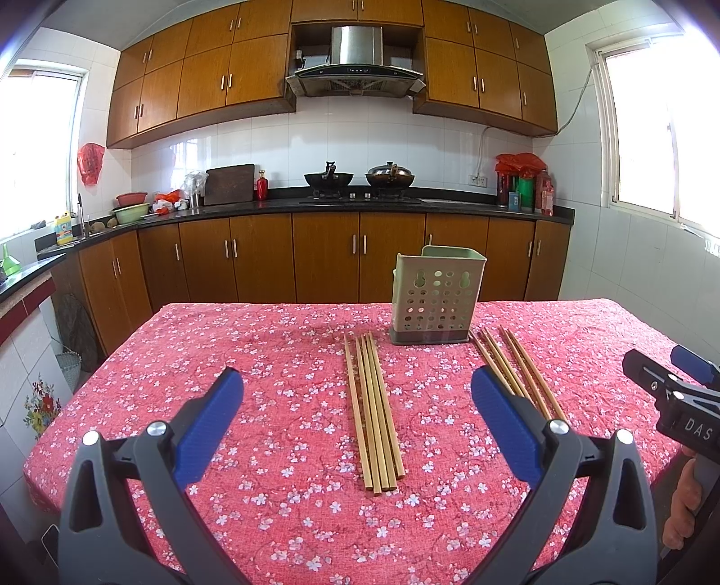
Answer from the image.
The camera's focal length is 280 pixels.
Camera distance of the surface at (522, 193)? 1.79 metres.
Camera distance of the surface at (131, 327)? 1.37 metres.
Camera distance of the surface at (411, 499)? 0.18 metres.
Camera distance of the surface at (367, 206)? 1.48 metres.
